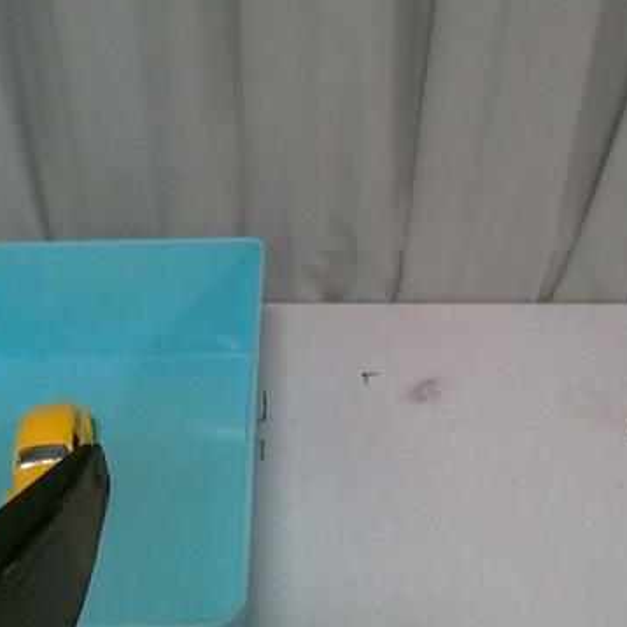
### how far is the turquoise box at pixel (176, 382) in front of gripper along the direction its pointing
34.4 cm

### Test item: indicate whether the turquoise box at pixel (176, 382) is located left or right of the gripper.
left

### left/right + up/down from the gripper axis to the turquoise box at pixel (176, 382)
left 11.1 cm / down 24.2 cm

